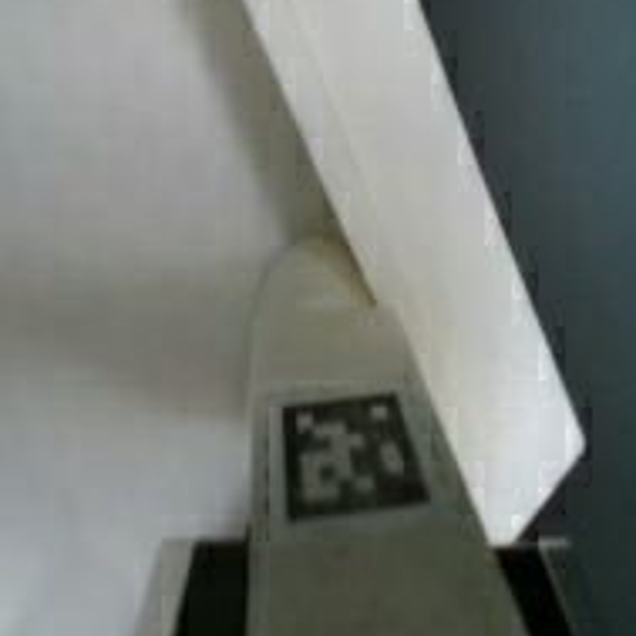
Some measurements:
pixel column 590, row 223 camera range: 14 cm
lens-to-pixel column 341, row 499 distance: 7 cm
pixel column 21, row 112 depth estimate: 12 cm
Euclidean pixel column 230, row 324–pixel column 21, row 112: 6 cm
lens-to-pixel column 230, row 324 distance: 14 cm
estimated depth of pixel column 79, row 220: 13 cm
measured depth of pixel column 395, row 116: 10 cm
